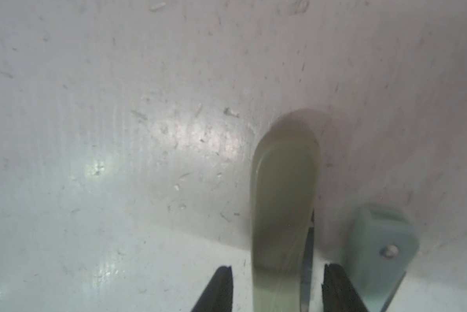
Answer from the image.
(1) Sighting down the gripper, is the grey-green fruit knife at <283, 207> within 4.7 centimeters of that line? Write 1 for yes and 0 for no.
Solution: 1
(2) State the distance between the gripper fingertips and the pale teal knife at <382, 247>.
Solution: 1.6 inches
